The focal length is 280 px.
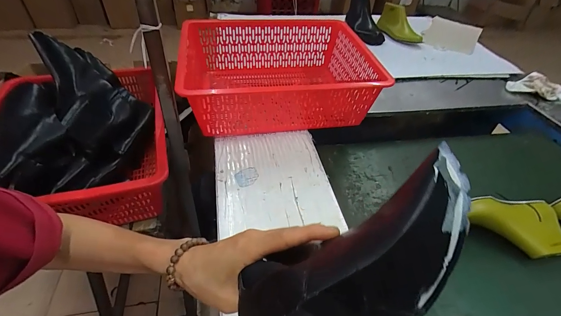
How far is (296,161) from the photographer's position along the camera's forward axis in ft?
2.041

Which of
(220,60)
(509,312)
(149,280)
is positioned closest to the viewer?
(509,312)

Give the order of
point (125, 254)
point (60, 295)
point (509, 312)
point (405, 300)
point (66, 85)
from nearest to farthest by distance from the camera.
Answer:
point (405, 300), point (125, 254), point (509, 312), point (66, 85), point (60, 295)

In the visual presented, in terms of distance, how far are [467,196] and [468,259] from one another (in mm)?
317

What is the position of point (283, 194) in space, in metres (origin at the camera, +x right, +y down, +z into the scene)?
(0.006, 0.073, 0.559)

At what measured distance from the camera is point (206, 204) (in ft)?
3.035

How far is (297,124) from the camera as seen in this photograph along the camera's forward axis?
2.312ft

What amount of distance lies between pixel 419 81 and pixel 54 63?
1.029 meters

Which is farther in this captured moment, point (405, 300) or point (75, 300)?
point (75, 300)

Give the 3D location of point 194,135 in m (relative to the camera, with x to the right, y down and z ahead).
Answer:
(-0.312, -0.081, 1.016)

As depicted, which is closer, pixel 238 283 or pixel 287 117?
pixel 238 283

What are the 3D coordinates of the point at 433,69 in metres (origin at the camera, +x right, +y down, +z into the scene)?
(0.624, -0.360, 1.138)

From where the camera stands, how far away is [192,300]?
3.097 feet

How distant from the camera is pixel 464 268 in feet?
1.603

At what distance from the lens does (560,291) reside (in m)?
0.499

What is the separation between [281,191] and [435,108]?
588 mm

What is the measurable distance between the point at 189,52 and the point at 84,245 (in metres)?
0.652

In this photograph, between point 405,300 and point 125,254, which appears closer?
point 405,300

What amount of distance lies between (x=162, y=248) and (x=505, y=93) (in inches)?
46.00

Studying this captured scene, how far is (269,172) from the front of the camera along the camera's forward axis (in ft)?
1.992

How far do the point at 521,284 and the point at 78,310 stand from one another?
1.348 m

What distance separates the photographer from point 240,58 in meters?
0.857

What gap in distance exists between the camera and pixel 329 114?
2.240 ft
